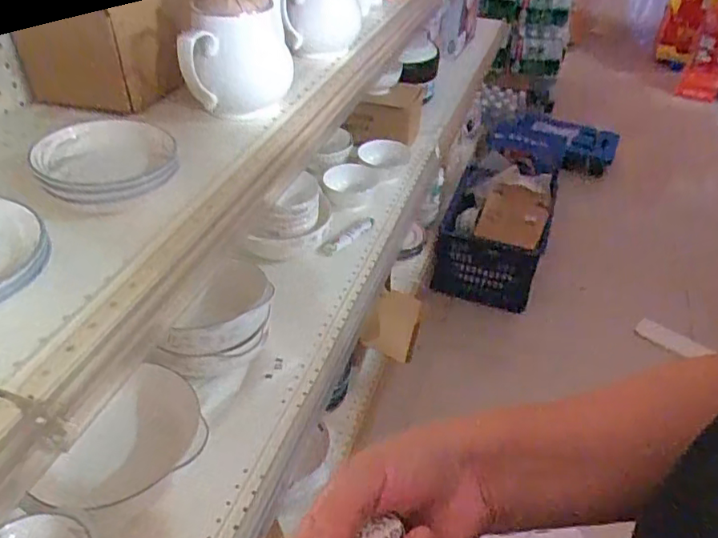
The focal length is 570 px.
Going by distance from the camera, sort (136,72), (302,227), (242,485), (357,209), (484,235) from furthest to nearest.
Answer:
(484,235)
(357,209)
(302,227)
(242,485)
(136,72)

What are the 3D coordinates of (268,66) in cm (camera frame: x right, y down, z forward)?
(-11.1, -24.9, 69.6)

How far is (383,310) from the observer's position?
4.935 ft

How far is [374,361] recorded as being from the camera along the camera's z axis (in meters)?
1.493

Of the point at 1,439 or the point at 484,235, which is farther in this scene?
the point at 484,235

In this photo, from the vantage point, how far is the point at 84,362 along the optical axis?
1.390 feet

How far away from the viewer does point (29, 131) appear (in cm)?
67.4

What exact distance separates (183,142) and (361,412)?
3.064 ft

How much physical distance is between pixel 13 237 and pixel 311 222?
2.239 feet

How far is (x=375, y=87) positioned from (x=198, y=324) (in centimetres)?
77.7

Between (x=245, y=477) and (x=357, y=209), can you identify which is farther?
(x=357, y=209)

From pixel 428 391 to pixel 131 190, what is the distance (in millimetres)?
1216

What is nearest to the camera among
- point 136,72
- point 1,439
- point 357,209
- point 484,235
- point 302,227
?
point 1,439

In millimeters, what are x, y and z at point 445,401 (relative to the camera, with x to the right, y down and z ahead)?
(264, 406, 1740)

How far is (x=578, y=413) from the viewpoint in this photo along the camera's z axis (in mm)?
367

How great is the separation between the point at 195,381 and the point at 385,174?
2.341 ft

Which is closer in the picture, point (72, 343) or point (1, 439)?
point (1, 439)

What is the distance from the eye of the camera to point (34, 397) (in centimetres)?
38.8

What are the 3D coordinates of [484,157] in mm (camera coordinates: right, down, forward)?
(515, -459, 2331)

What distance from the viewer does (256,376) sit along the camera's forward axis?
0.894m

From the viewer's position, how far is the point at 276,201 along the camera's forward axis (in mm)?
1053

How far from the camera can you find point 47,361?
16.29 inches
